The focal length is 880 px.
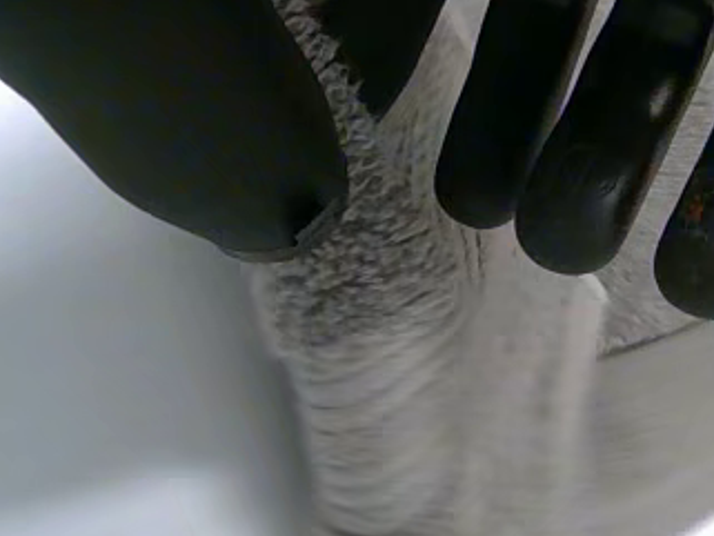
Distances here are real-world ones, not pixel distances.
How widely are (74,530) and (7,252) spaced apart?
5.6 cm

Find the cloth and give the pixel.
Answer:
(410, 410)

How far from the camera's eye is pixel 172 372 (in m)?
0.192

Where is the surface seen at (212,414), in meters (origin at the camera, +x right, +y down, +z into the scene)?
(-0.031, 0.032, 0.193)

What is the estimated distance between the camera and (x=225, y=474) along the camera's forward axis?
19.1cm

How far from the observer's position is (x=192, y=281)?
0.659 feet

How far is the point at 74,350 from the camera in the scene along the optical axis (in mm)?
182

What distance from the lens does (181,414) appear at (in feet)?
0.622

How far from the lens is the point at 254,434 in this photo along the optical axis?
197 millimetres

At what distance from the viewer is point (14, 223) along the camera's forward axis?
0.183m

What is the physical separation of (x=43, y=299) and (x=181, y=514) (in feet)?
0.170

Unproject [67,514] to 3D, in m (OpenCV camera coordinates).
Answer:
(-0.055, 0.048, 0.173)

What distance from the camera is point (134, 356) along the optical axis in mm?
188
